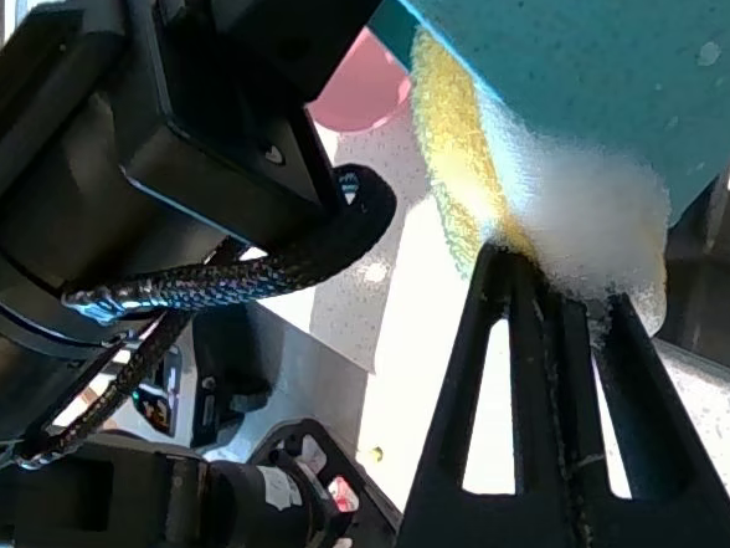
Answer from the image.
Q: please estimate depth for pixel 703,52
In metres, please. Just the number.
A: 0.121
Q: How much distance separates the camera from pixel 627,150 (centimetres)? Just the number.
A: 12.5
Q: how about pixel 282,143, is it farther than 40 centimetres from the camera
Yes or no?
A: no
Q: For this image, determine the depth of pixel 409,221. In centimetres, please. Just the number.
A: 53.0
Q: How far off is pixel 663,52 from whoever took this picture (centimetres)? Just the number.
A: 12.0
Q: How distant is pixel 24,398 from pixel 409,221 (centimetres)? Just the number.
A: 33.6
